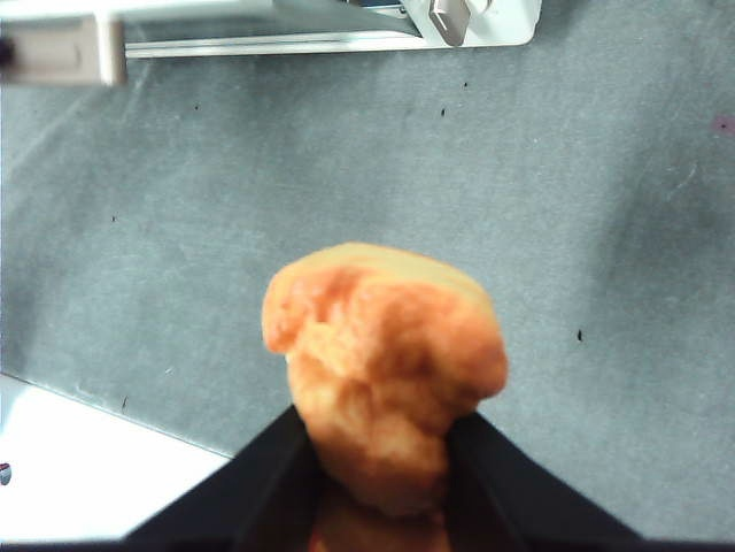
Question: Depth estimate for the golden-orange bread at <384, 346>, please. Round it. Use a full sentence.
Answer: The golden-orange bread at <384, 346> is at a depth of 9 centimetres.

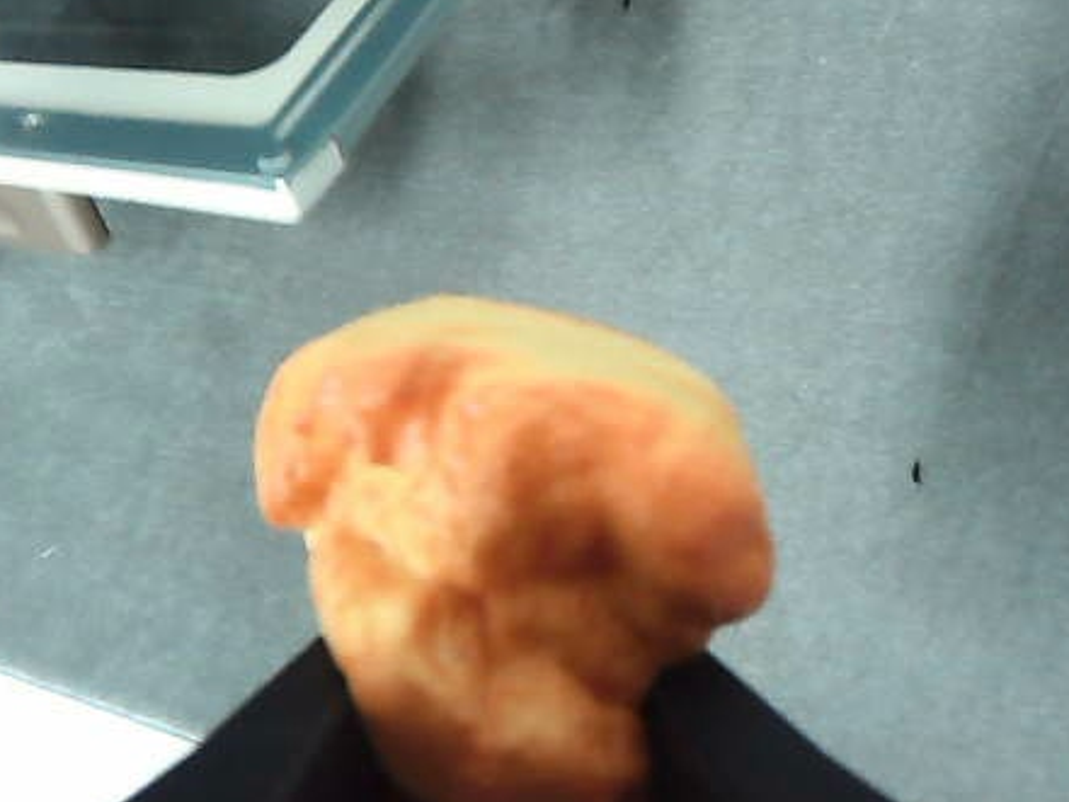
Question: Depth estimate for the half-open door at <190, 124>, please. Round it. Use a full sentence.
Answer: The half-open door at <190, 124> is at a depth of 23 centimetres.

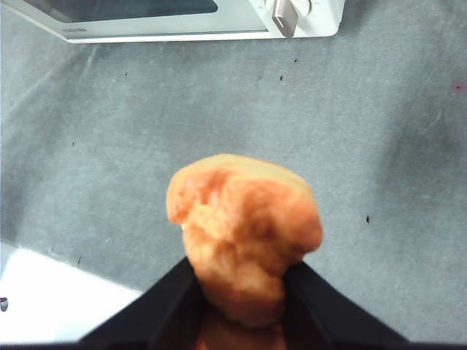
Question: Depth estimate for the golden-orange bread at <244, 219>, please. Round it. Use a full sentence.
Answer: The golden-orange bread at <244, 219> is at a depth of 9 centimetres.

